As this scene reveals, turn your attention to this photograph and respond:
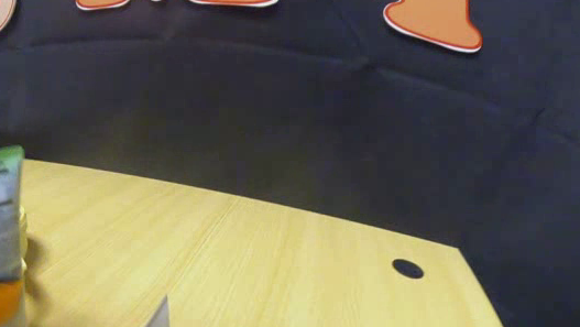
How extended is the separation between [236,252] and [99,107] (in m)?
0.433

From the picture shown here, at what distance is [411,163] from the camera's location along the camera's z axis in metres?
0.595

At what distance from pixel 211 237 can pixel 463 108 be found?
0.479 meters

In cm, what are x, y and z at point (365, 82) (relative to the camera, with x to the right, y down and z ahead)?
(12.7, -15.2, 55.5)

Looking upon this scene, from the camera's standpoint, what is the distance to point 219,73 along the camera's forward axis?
0.578 metres

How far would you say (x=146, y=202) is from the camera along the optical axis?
57.5 centimetres

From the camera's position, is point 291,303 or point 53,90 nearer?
point 291,303

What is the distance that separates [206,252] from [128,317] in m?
0.169

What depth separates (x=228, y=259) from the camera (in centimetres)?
44.4

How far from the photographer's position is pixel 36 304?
26.6 cm

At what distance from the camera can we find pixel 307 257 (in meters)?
0.491

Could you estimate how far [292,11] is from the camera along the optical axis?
1.719ft

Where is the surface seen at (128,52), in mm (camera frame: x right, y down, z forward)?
(-271, -247, 575)

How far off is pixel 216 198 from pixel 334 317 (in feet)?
1.163

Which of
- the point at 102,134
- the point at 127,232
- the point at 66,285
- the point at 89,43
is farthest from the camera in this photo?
the point at 102,134

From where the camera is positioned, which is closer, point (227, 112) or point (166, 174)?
point (227, 112)

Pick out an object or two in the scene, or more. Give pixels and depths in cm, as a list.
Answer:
- light wooden table (304, 307): 37.3 cm

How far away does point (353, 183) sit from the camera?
626 mm
